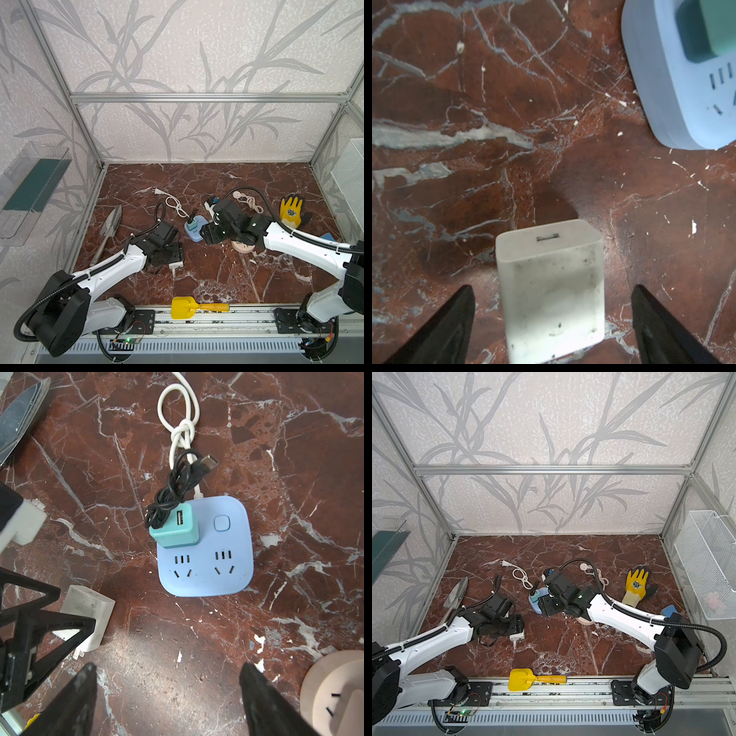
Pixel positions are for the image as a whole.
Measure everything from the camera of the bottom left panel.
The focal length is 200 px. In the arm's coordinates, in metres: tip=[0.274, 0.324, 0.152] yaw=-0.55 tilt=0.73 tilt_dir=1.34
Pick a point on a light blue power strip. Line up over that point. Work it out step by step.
Light blue power strip: pixel (203, 561)
Going straight down, the gripper lands at: (202, 633)
Offset right in the picture ≈ 0.007 m
Offset up in the picture ≈ 0.070 m
Picture right, in the arm's axes = (cos(yaw), sin(yaw)) = (cos(-0.55), sin(-0.55)) = (0.853, -0.523)
Picture up, in the arm's axes = (-sin(yaw), cos(yaw)) = (0.523, 0.853)
Move = offset right × picture right + offset up × picture up = 0.007 × (0.853, -0.523) + 0.070 × (0.523, 0.853) = (0.043, 0.056) m
Goal = tip + move = (0.274, 0.324) + (0.043, 0.056) = (0.317, 0.380) m
Length of the move = √(0.043² + 0.056²) = 0.071 m
Lined up to begin with (within 0.02 m)? 0.071 ≥ 0.02, so no
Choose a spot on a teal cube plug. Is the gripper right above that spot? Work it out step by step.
Teal cube plug: pixel (173, 526)
Going straight down, the gripper lands at: (202, 633)
Offset right in the picture ≈ -0.013 m
Offset up in the picture ≈ 0.090 m
Picture right, in the arm's axes = (cos(yaw), sin(yaw)) = (cos(-0.55), sin(-0.55)) = (0.853, -0.523)
Picture up, in the arm's axes = (-sin(yaw), cos(yaw)) = (0.523, 0.853)
Move = offset right × picture right + offset up × picture up = -0.013 × (0.853, -0.523) + 0.090 × (0.523, 0.853) = (0.036, 0.084) m
Goal = tip + move = (0.274, 0.324) + (0.036, 0.084) = (0.310, 0.408) m
Length of the move = √(0.036² + 0.084²) = 0.091 m
Lined up (within 0.02 m)? 0.091 ≥ 0.02, so no
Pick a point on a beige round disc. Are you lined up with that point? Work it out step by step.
Beige round disc: pixel (329, 680)
Going straight down, the gripper lands at: (202, 633)
Offset right in the picture ≈ 0.107 m
Offset up in the picture ≈ -0.027 m
Picture right, in the arm's axes = (cos(yaw), sin(yaw)) = (cos(-0.55), sin(-0.55)) = (0.853, -0.523)
Picture up, in the arm's axes = (-sin(yaw), cos(yaw)) = (0.523, 0.853)
Move = offset right × picture right + offset up × picture up = 0.107 × (0.853, -0.523) + (-0.027) × (0.523, 0.853) = (0.077, -0.079) m
Goal = tip + move = (0.274, 0.324) + (0.077, -0.079) = (0.351, 0.245) m
Length of the move = √(0.077² + (-0.079)²) = 0.110 m
Lined up (within 0.02 m)? 0.110 ≥ 0.02, so no
